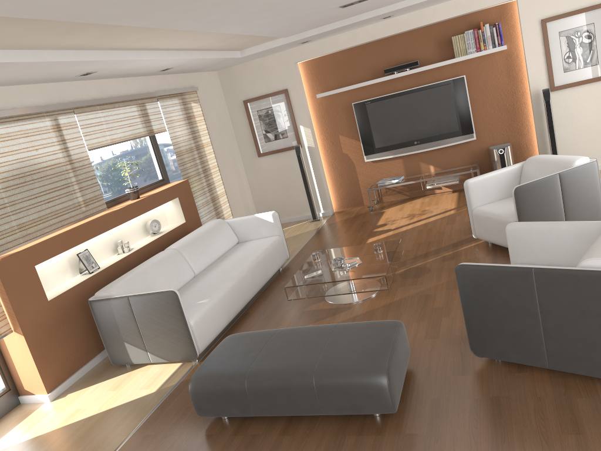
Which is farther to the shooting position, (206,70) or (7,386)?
(206,70)

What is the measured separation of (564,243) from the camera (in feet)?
10.8

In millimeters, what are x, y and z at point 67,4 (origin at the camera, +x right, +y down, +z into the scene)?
(-1138, -1077, 2544)

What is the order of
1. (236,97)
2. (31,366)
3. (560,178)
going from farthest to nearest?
(236,97), (560,178), (31,366)

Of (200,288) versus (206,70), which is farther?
(206,70)

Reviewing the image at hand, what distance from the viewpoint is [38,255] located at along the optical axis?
431 centimetres

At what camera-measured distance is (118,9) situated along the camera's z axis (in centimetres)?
286

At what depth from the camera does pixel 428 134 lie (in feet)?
24.2

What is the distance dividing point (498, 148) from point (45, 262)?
5.57 metres

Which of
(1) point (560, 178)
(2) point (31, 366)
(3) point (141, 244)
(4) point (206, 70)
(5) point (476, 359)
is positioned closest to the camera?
(5) point (476, 359)

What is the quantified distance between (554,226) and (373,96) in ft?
15.3

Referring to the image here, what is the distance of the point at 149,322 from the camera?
4.15 metres

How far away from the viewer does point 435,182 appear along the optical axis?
7.31 m

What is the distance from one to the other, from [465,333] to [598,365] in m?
0.99

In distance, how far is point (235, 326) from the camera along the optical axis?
4719mm

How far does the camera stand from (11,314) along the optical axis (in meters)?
4.03

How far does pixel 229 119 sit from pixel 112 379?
4766mm

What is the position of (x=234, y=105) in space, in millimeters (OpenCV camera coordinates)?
(-1013, -1833, 7988)

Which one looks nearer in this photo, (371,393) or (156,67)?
(371,393)

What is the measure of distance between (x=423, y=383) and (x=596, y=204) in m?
2.64

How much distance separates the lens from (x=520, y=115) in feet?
23.0

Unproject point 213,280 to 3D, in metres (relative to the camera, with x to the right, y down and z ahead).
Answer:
(-0.82, 0.52, 4.94)

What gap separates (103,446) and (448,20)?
637cm
